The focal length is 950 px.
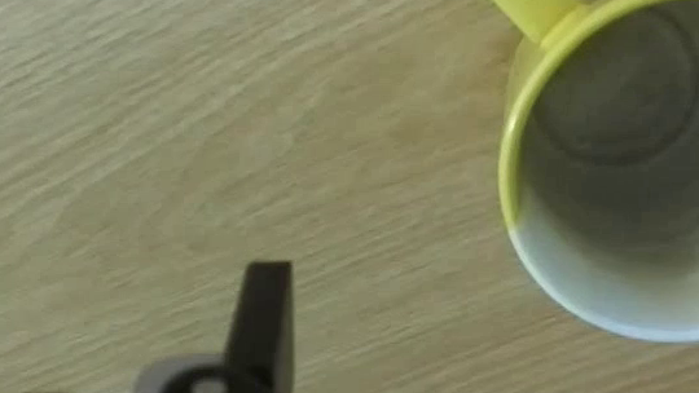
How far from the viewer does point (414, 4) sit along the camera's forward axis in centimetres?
33.0

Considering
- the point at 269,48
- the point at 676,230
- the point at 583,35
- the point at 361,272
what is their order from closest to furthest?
the point at 583,35, the point at 676,230, the point at 269,48, the point at 361,272

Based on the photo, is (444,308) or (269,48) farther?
(444,308)

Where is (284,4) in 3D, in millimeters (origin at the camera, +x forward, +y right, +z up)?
(332, -23, 67)

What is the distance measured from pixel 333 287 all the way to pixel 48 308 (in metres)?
0.112

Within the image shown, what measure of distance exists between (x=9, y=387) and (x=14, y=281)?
0.048 m

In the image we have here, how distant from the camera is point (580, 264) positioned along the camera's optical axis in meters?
0.263

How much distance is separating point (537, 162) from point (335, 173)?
76 millimetres

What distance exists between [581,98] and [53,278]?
8.28 inches

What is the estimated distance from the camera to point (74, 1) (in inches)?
13.21

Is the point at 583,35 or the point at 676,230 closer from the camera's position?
the point at 583,35

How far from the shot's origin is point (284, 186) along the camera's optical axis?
1.162 ft

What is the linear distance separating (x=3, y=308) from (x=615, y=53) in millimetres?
251

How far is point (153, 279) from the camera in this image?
14.55 inches

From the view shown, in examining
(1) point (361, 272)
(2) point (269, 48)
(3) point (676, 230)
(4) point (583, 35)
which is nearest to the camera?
(4) point (583, 35)

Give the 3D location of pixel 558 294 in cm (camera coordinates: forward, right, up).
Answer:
(24.0, 5.3, -2.5)

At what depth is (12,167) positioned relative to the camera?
357 mm

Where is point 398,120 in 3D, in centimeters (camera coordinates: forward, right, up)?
(34.4, 1.8, 2.8)

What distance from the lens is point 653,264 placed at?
27.3 cm

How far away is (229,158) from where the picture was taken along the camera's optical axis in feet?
1.154

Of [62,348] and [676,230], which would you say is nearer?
[676,230]

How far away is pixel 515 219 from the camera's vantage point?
23.8cm
